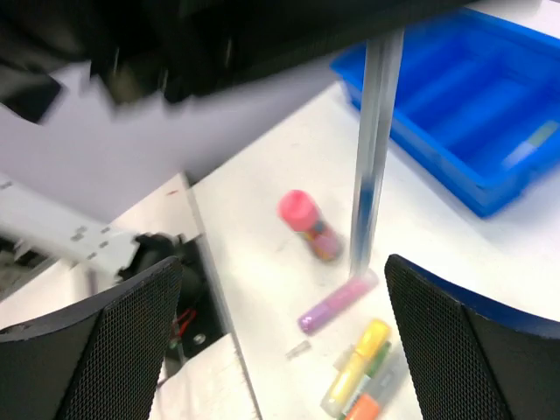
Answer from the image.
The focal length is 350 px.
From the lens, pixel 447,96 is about 486 millimetres away.
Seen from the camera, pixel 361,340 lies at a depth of 396 millimetres.
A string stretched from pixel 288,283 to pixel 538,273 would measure 301 millimetres.
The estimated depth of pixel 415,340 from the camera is 115 millimetres.
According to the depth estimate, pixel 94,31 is 80 millimetres from the camera.
